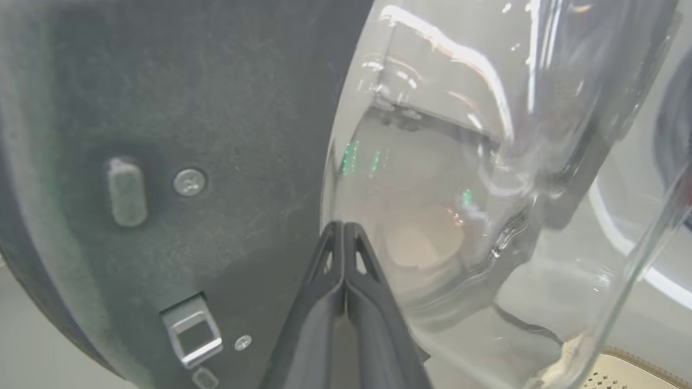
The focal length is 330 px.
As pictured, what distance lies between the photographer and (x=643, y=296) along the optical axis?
1.289ft

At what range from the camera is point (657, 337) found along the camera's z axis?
0.404m

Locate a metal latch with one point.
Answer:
(193, 333)

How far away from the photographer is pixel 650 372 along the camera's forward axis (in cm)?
36.9

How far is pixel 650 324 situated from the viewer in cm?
40.3
